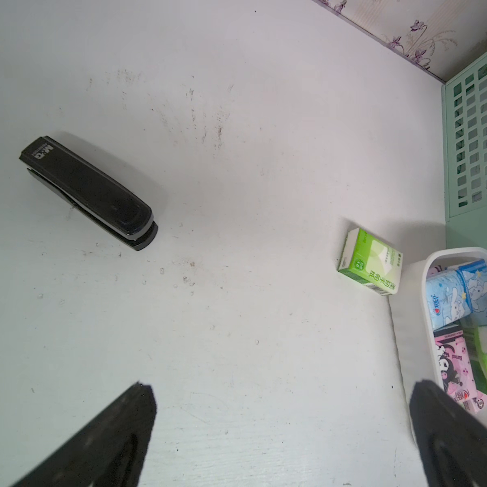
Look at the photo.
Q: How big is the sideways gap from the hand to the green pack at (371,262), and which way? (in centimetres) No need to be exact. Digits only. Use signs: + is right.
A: +10
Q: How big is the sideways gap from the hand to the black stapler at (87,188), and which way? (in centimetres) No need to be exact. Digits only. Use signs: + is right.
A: -15
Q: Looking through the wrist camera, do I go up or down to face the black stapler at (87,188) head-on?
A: up
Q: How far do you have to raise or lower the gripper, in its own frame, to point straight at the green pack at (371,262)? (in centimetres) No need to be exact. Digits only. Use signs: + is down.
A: +8
